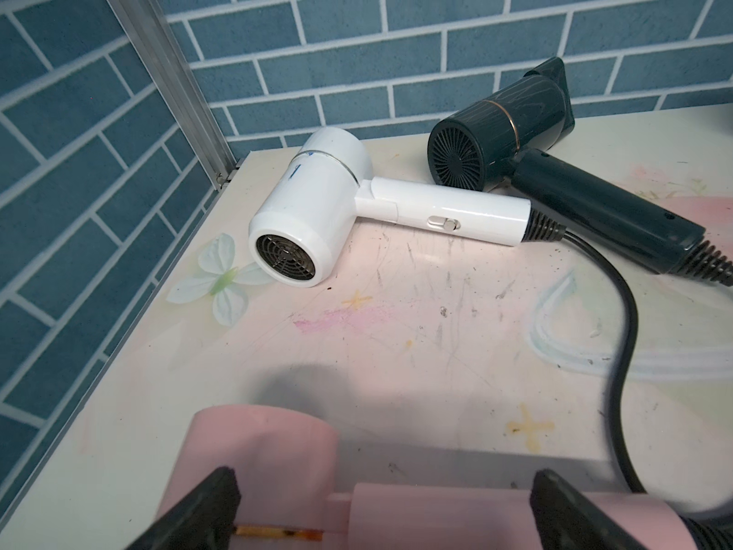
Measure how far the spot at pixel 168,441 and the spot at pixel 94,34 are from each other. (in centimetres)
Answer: 36.4 cm
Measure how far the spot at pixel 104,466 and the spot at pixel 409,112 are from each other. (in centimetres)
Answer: 41.7 cm
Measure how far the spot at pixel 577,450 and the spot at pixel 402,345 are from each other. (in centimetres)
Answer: 10.8 cm
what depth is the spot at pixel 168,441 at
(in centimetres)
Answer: 19.4 cm
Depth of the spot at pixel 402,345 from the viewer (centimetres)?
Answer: 20.1 cm
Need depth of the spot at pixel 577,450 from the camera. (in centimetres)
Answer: 14.6 cm
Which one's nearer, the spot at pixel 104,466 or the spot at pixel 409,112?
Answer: The spot at pixel 104,466
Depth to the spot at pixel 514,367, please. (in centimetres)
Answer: 17.8 cm
